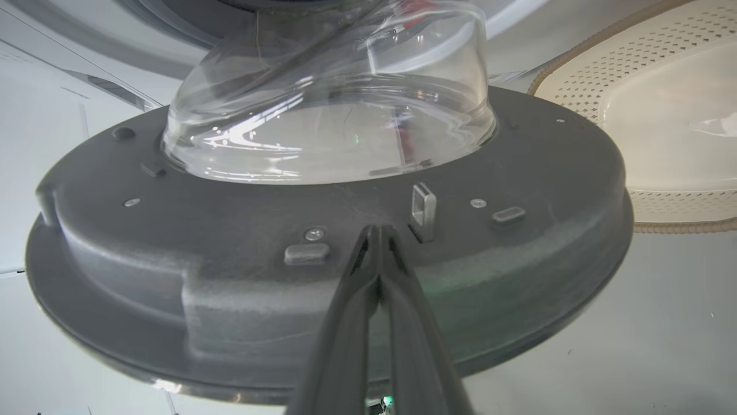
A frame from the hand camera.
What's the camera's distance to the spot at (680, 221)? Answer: Around 34.4 cm.
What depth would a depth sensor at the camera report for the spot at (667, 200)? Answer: I'd say 36.1 cm.
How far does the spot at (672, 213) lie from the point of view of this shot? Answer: Approximately 35.5 cm.
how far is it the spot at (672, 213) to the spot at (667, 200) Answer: I'd say 1.8 cm.
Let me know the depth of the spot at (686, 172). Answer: 34.4 cm or so.
